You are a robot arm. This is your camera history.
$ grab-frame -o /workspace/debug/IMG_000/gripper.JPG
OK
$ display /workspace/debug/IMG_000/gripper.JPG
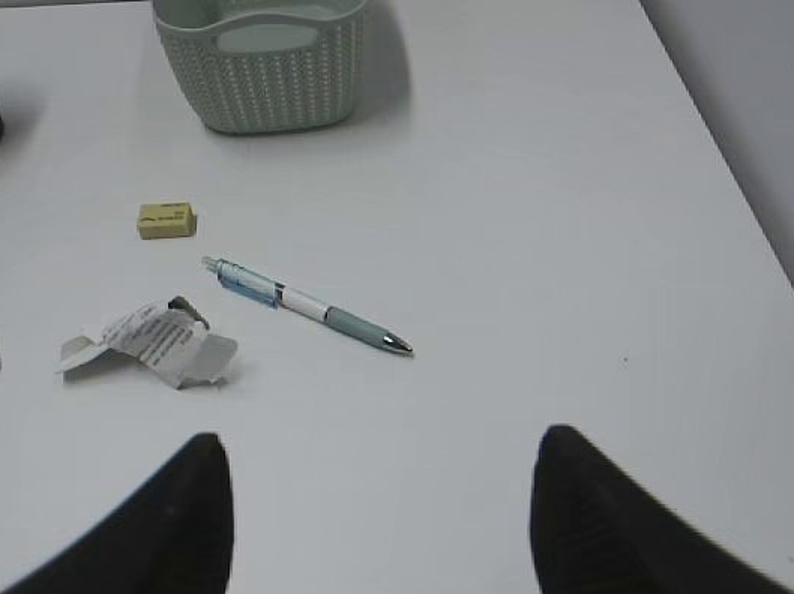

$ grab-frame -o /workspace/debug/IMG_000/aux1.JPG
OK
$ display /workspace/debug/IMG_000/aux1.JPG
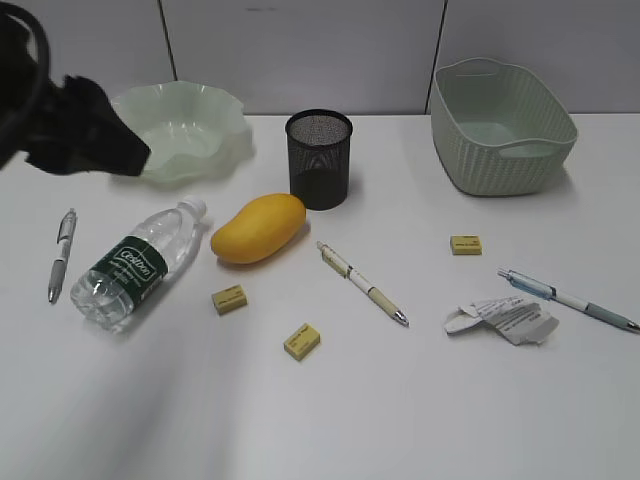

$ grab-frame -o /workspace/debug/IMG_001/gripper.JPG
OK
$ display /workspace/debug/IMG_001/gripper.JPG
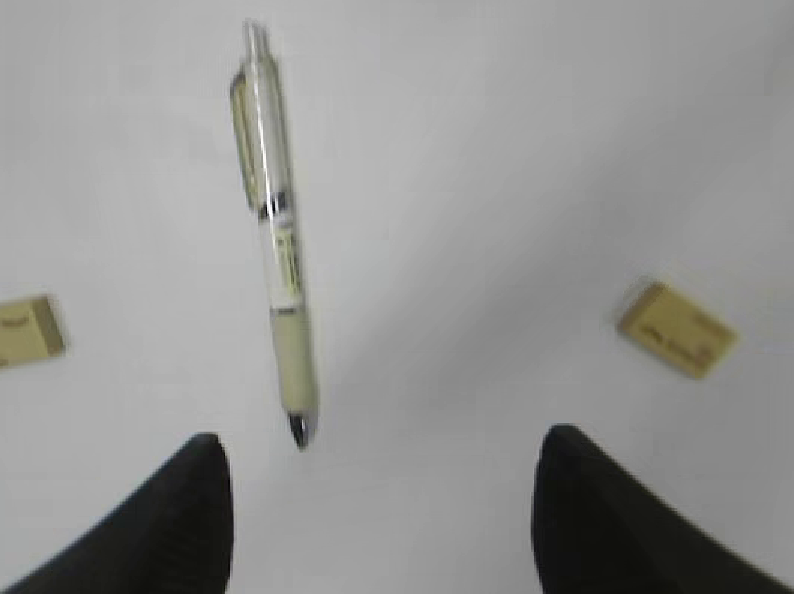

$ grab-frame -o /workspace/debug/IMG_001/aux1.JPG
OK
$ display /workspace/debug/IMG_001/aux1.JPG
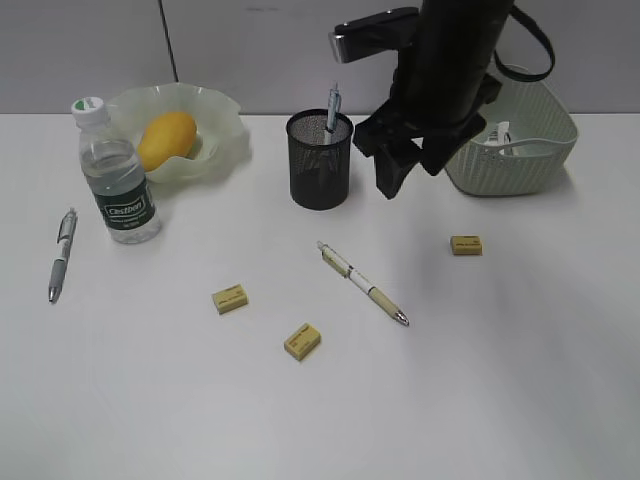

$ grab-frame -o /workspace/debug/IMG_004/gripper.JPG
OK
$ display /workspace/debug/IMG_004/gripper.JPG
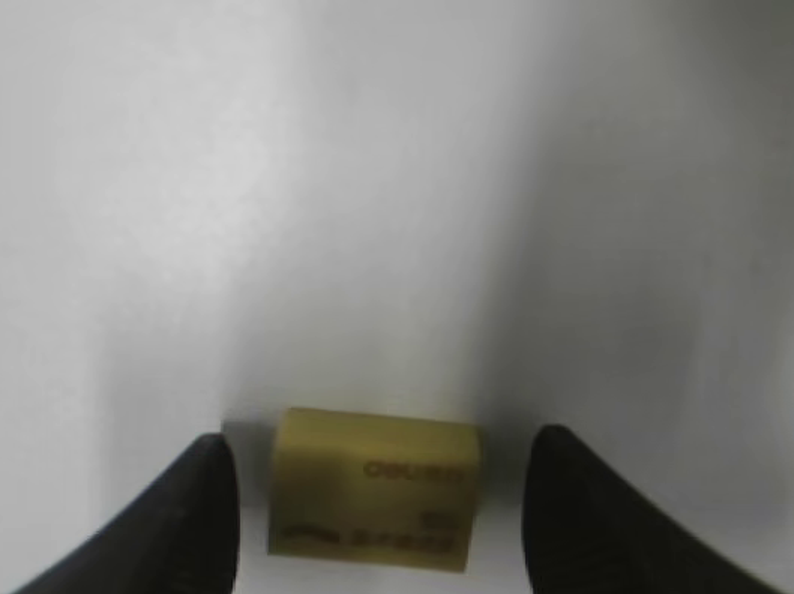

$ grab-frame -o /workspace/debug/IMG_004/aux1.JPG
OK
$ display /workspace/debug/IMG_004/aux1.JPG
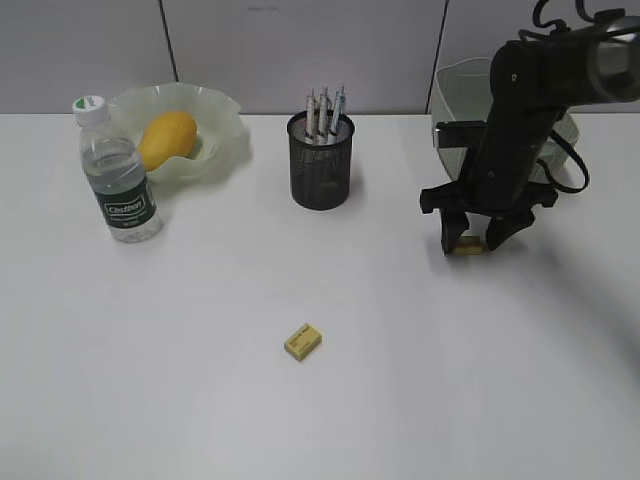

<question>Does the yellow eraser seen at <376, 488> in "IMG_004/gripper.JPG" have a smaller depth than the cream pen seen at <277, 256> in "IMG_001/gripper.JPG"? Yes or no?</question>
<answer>yes</answer>
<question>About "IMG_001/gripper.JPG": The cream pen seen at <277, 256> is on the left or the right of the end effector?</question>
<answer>left</answer>
